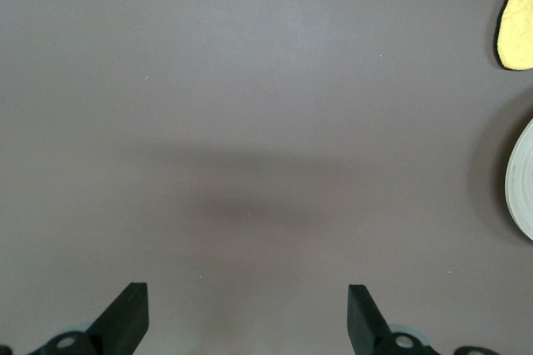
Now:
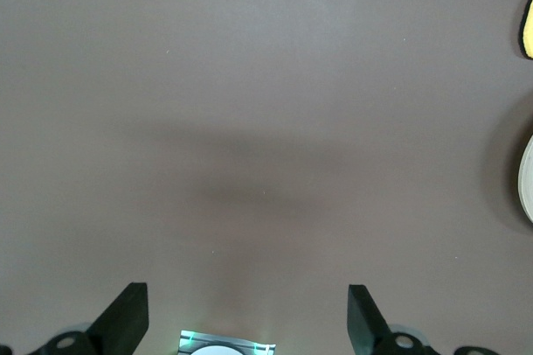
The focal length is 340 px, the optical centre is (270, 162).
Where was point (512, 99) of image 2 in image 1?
[492, 109]
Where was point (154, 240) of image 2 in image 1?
[140, 267]
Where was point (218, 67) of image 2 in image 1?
[197, 91]
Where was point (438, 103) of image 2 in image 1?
[419, 117]
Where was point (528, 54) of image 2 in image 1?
[504, 65]
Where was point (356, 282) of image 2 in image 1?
on the gripper
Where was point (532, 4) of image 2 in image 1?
[503, 17]
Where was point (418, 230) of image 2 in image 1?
[409, 245]
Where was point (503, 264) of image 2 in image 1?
[498, 276]
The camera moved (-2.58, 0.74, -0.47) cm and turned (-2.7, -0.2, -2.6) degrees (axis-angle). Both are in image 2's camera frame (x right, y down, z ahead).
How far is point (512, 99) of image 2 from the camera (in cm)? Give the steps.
Same point in image 1: (492, 109)
Lens distortion: small
Corrected for the turn = (492, 109) rotated by (2.7, 0.2, 2.6) degrees = (498, 103)
Shift in x = 498 - 512 = -14 px
Pixels from centre = 498 - 270 = 228 px
Depth = (focal length × move right - pixels from centre × move ahead) / shift = (340 × (-2.58) - 228 × (-0.47)) / (-14) = (-877.2 - (-107.16)) / (-14) = -770.04 / (-14) = 55.0 cm
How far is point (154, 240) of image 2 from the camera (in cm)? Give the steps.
Same point in image 1: (140, 267)
Lens distortion: small
Corrected for the turn = (140, 267) rotated by (2.7, 0.2, 2.6) degrees = (139, 244)
Shift in x = 139 - 154 = -15 px
Pixels from centre = 139 - 270 = -131 px
Depth = (focal length × move right - pixels from centre × move ahead) / shift = (340 × (-2.58) - (-131) × (-0.47)) / (-15) = (-877.2 - 61.57) / (-15) = -938.77 / (-15) = 62.6 cm
